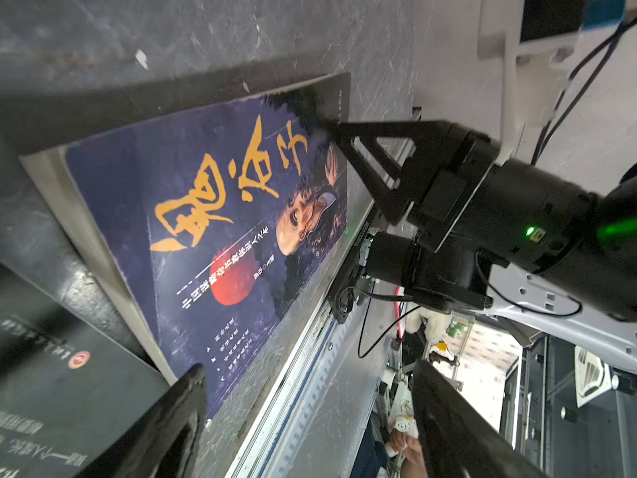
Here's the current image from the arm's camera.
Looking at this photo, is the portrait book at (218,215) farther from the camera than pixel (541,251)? No
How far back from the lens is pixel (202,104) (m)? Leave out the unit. 0.131
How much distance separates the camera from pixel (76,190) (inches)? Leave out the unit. 3.1
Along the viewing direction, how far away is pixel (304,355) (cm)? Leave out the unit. 30.4
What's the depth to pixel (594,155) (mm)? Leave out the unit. 450
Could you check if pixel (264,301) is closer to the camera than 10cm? No
